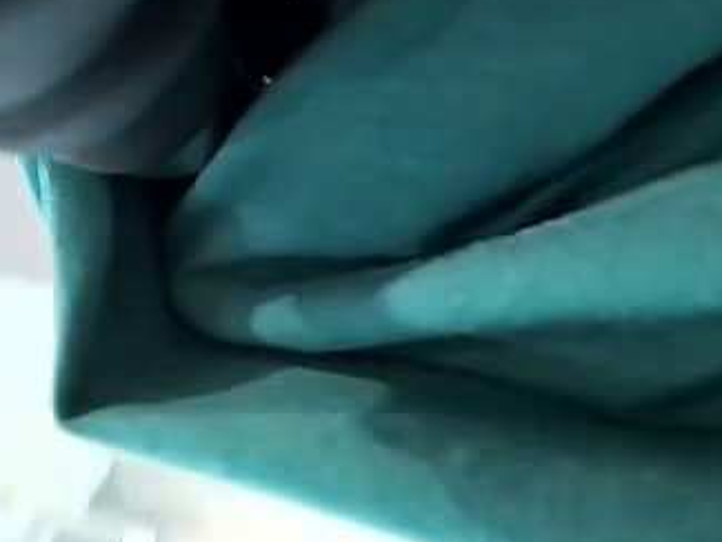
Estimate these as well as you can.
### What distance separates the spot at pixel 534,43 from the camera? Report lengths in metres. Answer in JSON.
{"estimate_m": 0.064}

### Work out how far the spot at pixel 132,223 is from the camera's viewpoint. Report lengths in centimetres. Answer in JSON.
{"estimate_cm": 7.9}

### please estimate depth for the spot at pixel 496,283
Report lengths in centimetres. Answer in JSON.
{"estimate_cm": 6.8}

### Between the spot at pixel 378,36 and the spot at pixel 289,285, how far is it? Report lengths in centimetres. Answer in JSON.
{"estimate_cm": 2.8}

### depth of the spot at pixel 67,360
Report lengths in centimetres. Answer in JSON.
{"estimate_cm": 7.3}

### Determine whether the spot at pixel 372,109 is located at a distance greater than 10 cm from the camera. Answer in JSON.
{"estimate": false}

